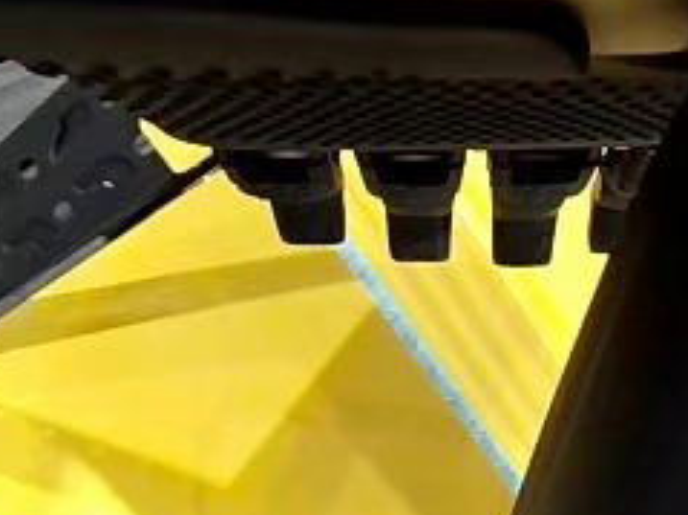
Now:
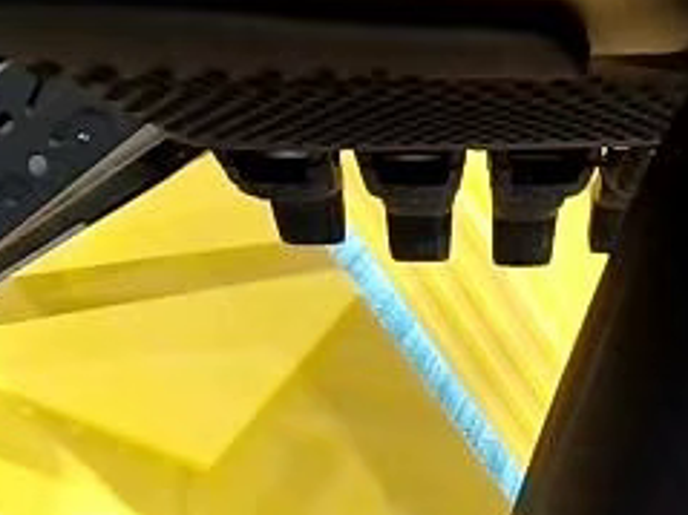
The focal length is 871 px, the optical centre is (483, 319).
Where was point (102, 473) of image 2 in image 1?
[122, 492]
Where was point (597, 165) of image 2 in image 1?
on the gripper
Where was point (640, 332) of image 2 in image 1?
on the gripper
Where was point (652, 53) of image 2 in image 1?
on the gripper
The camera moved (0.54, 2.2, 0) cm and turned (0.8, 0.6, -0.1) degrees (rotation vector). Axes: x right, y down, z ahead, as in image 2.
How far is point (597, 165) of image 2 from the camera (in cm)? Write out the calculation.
Same point in image 1: it moves with the camera, so can't triangulate
Estimated depth ≈ 12.6 cm
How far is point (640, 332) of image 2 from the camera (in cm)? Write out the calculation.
Same point in image 1: it moves with the camera, so can't triangulate
Estimated depth ≈ 6.8 cm
